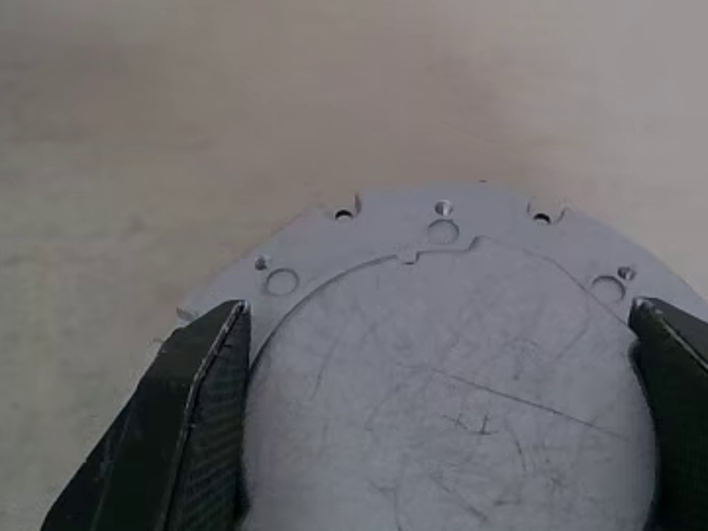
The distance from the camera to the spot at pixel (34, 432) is 131 mm.
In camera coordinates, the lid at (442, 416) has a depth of 96 mm.
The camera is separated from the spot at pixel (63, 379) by 138 mm.
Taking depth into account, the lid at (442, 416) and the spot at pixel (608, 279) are 34 mm apart.
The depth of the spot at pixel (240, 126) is 178 mm.
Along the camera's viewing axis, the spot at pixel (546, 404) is 96 mm out.
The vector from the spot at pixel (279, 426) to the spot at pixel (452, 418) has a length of 21 mm.
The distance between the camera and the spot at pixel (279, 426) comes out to 97 mm.
